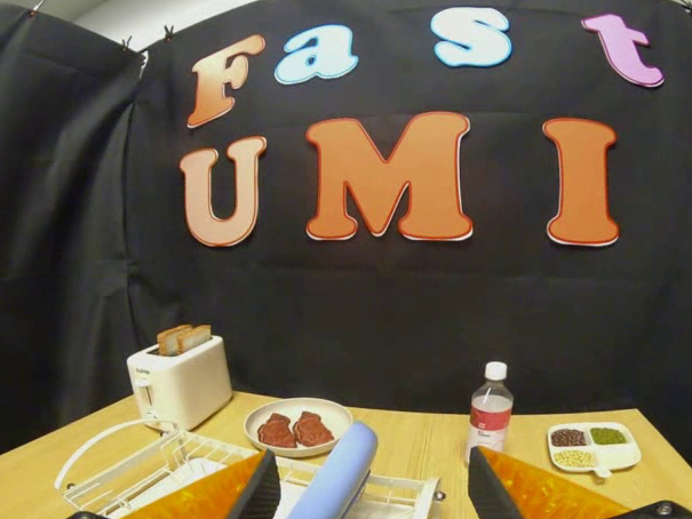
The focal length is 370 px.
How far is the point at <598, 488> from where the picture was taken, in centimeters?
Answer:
32.3 cm.
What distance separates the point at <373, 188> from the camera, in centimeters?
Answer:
75.0 cm.
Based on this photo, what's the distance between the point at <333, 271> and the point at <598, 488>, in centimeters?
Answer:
67.3 cm.
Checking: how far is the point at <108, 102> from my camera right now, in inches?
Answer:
36.8 in.
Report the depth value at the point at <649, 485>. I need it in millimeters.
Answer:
285 mm.
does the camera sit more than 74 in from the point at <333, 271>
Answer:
No.
